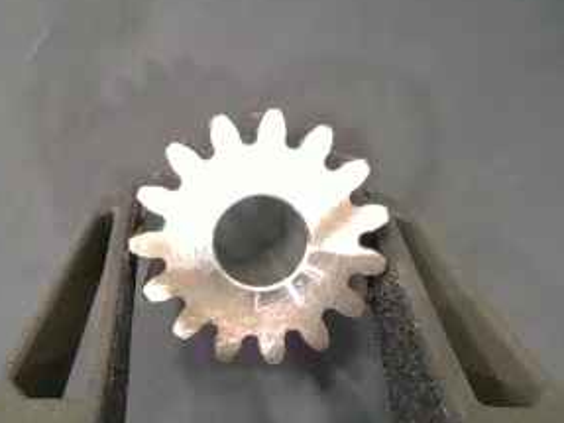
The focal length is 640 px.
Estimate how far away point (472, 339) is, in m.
0.09
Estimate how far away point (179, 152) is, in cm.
10.2
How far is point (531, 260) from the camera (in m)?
0.16
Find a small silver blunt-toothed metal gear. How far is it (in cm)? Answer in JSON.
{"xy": [297, 209], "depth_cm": 10.2}
